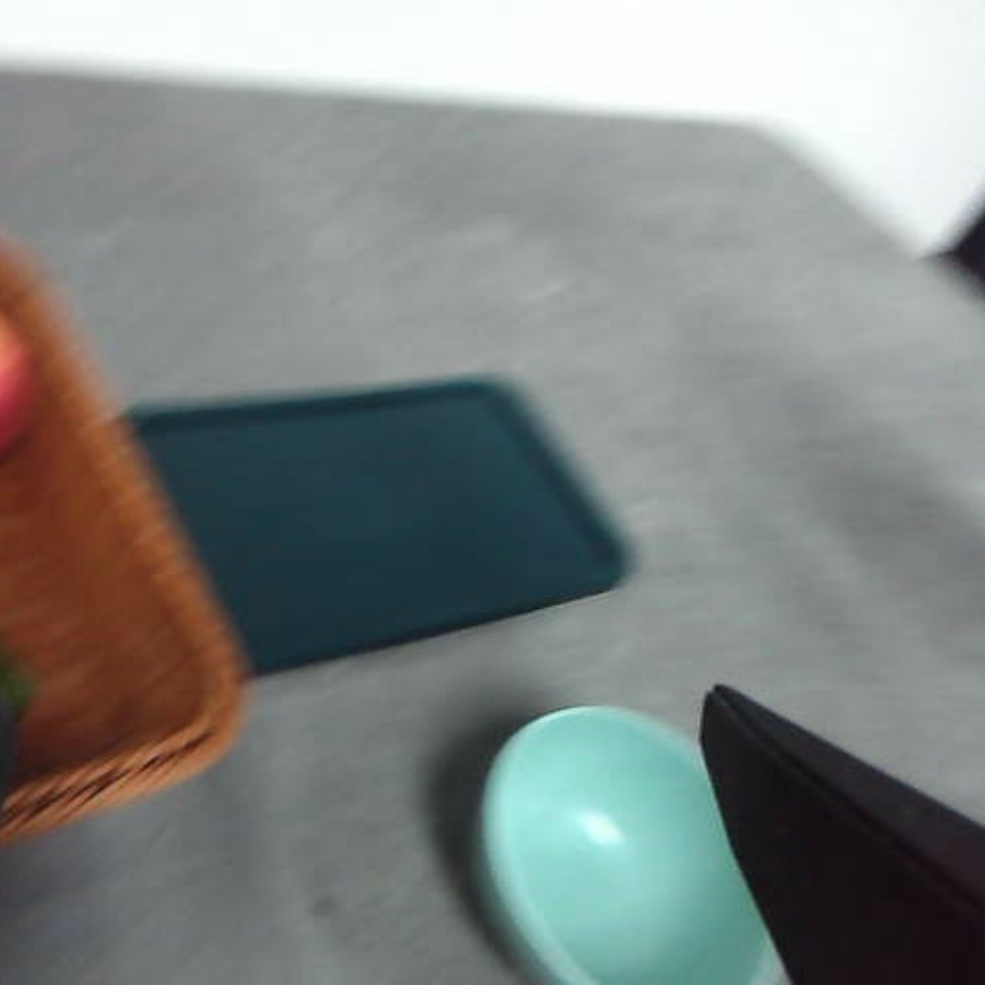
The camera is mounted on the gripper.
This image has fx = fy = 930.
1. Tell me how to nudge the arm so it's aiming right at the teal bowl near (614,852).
Right: 0.107 m; down: 0.213 m.
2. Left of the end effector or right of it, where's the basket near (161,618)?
Left.
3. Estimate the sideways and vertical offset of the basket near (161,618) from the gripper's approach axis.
Left: 0.079 m; down: 0.101 m.
